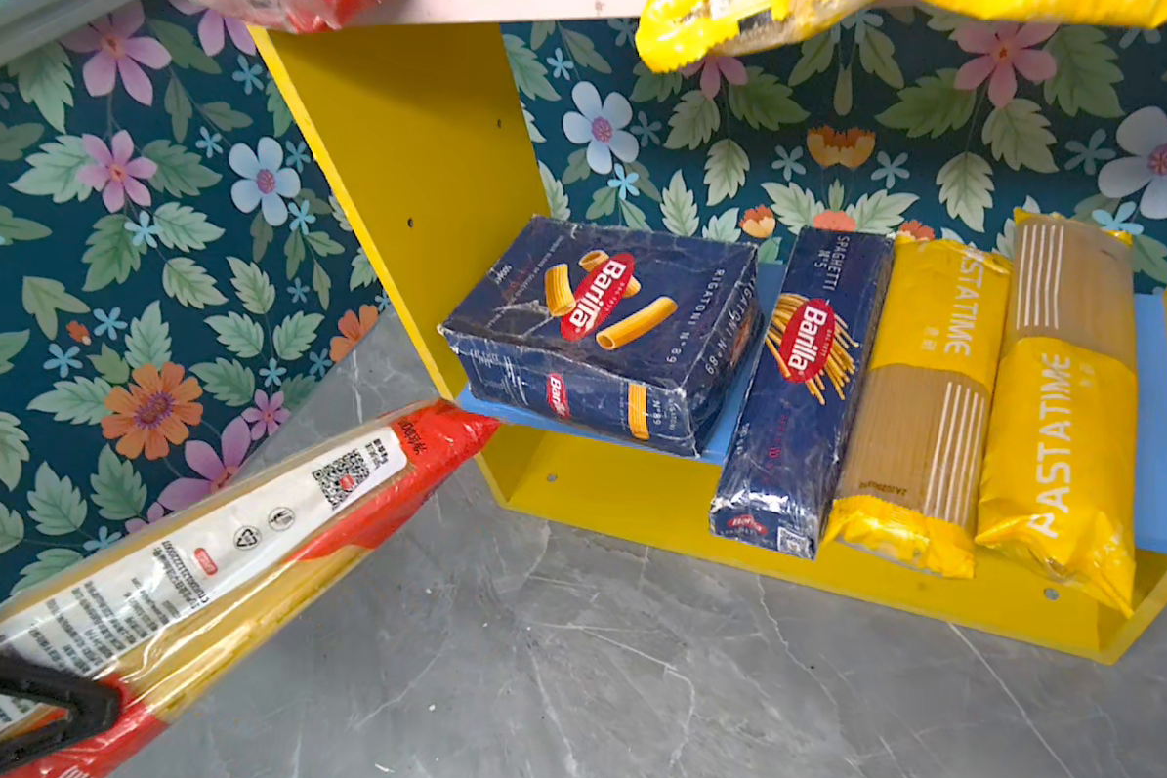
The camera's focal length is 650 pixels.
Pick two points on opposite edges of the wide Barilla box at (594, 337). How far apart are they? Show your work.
Physical span ≈ 15.3 cm
Opposite edges: (570, 422), (625, 230)
Apparent span = sqrt((625 - 570)^2 + (422 - 230)^2) = 200 px
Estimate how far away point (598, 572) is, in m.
0.575
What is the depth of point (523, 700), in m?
0.516
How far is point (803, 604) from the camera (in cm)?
52.7
